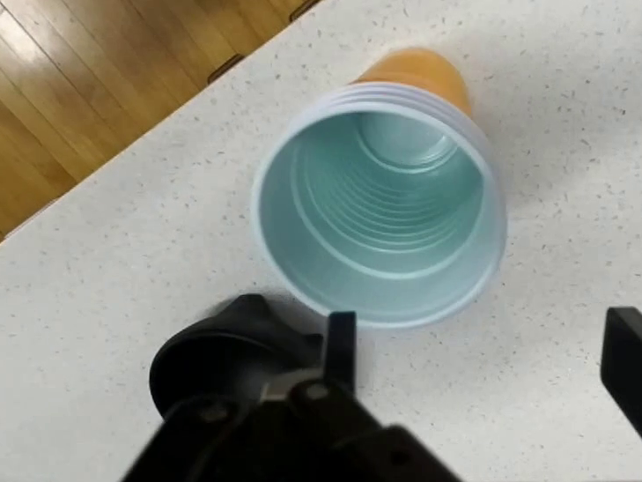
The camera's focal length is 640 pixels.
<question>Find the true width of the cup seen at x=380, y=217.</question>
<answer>Approx. 9.7 cm.</answer>
